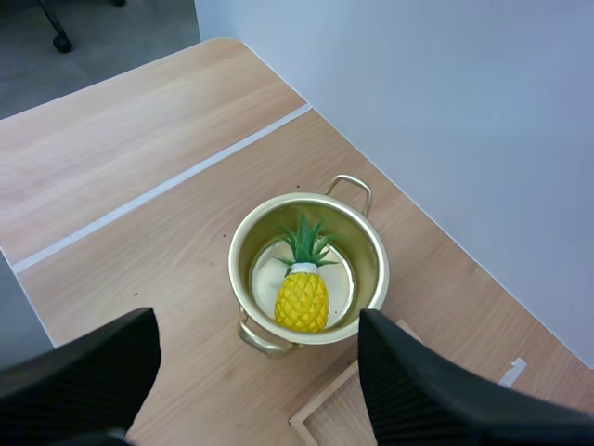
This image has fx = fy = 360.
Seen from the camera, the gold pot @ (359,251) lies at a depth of 40.8 cm.
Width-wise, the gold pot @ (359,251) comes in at 16.1 cm.
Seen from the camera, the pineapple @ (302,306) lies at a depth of 35.7 cm.
